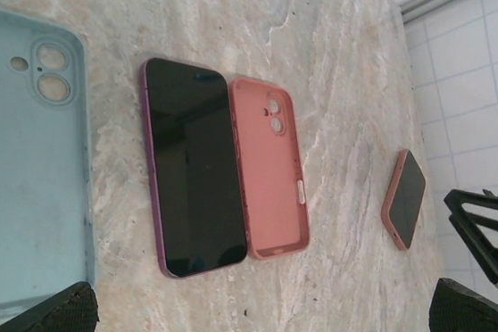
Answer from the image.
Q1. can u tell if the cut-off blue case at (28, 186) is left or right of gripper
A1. left

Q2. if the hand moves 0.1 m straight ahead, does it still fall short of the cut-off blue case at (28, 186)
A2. no

